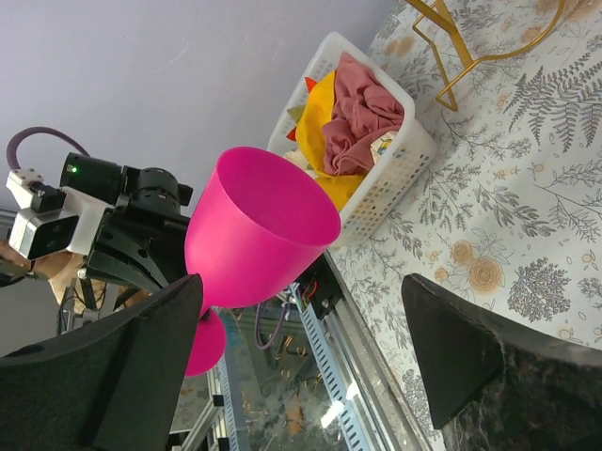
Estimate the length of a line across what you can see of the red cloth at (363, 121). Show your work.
Real span ≈ 13.4 cm
Endpoints: (350, 174), (374, 77)
Apparent span = √((374 − 350)² + (174 − 77)²) = 100 px
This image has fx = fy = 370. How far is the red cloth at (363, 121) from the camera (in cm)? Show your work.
Distance = focal length × real span / apparent span = 370 × 13.4 / 100 = 49.6 cm
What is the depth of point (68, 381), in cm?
6.3
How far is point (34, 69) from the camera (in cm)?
64.4
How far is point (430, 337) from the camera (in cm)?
11.4
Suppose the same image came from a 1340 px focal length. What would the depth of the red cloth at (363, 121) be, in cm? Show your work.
Distance = focal length × real span / apparent span = 1340 × 13.4 / 100 = 179.6 cm
